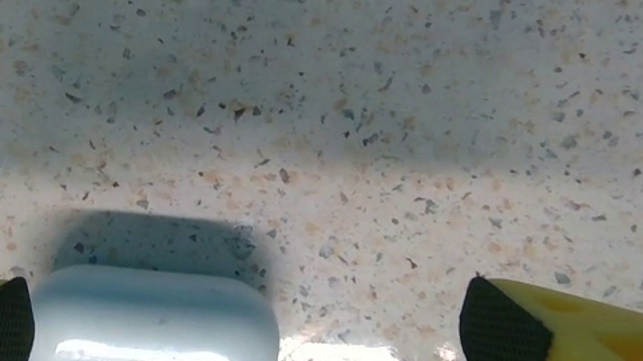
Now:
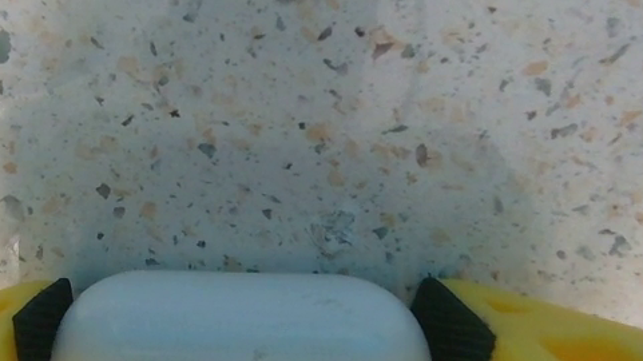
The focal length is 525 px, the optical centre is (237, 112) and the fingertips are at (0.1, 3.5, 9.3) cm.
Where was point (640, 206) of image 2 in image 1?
[435, 178]
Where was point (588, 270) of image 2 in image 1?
[416, 227]
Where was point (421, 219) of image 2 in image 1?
[296, 219]
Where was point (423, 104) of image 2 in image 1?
[275, 142]
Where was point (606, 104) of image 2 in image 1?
[391, 117]
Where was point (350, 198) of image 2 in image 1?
[245, 215]
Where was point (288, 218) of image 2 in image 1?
[208, 238]
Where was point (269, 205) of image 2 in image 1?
[193, 232]
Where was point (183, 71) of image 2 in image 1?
[115, 155]
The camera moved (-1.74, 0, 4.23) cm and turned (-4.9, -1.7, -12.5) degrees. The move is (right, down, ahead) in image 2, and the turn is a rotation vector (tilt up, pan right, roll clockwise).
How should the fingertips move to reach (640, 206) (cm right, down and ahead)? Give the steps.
Same point in image 1: (435, 178)
Lens distortion: small
With the camera's turn undone = (435, 178) rotated by (4.9, 1.7, 12.5) degrees = (436, 176)
Disparity in x = 436 - 640 = -204 px
Pixels from centre = 436 - 237 = 199 px
Depth = (focal length * move right - pixels from centre * move ahead) / disparity = (525 * (-1.74) - 199 * 4.23) / (-204) = (-913.5 - 841.77) / (-204) = -1755.27 / (-204) = 8.6 cm
Right of the camera = (x - centre x) * depth / focal length = (640 - 237) * 8.6 / 525 = 6.6 cm
Down from the camera = (y - centre y) * depth / focal length = (206 - 112) * 8.6 / 525 = 1.5 cm
Offset = (right, down, depth) - fingertips = (6.6, 1.5, 8.6) - (0.1, 3.5, 9.3) = (6.5, -2.0, -0.7) cm
Between the fingers? no
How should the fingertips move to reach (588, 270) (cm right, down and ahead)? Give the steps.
Same point in image 1: (416, 227)
Lens distortion: small
With the camera's turn undone = (416, 227) rotated by (4.9, 1.7, 12.5) degrees = (406, 219)
Disparity in x = 406 - 588 = -182 px
Pixels from centre = 406 - 237 = 169 px
Depth = (focal length * move right - pixels from centre * move ahead) / disparity = (525 * (-1.74) - 169 * 4.23) / (-182) = (-913.5 - 714.87) / (-182) = -1628.37 / (-182) = 8.9 cm
Right of the camera = (x - centre x) * depth / focal length = (588 - 237) * 8.9 / 525 = 6.0 cm
Down from the camera = (y - centre y) * depth / focal length = (270 - 112) * 8.9 / 525 = 2.7 cm
Offset = (right, down, depth) - fingertips = (6.0, 2.7, 8.9) - (0.1, 3.5, 9.3) = (5.9, -0.8, -0.4) cm
Between the fingers? no
